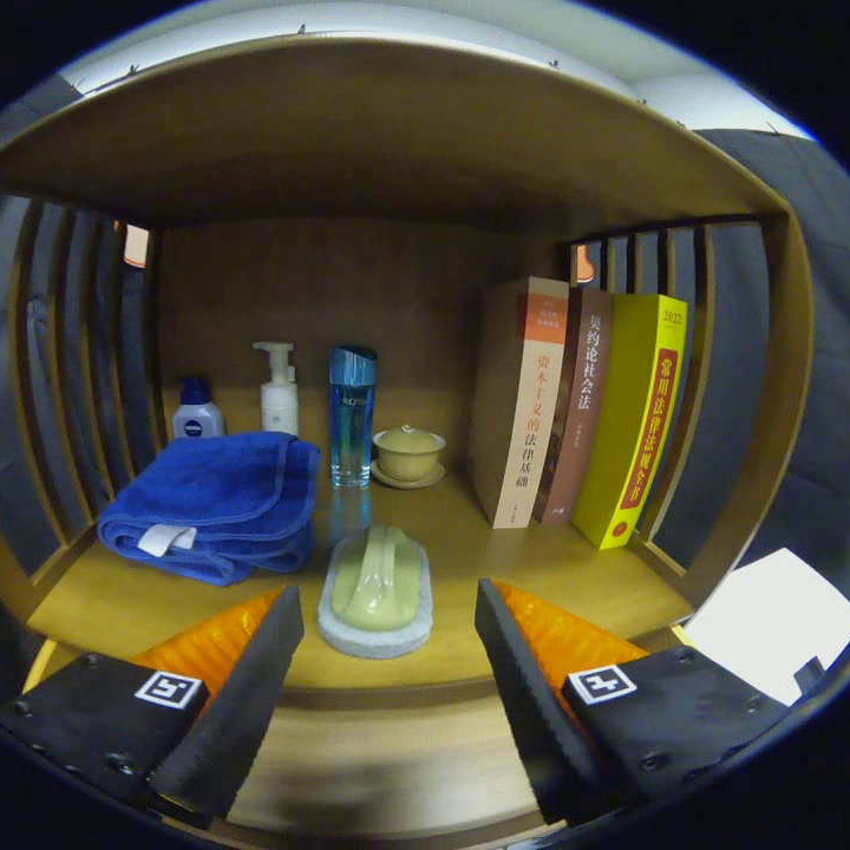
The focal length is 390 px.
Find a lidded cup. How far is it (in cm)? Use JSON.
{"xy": [409, 456], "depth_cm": 41.5}
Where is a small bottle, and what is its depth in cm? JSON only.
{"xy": [197, 412], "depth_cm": 41.6}
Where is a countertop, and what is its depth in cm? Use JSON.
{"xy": [562, 577], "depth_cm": 28.6}
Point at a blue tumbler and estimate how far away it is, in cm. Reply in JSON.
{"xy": [350, 412], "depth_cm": 42.1}
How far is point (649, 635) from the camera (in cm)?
20.4
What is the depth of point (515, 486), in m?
0.35
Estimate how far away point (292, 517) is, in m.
0.29
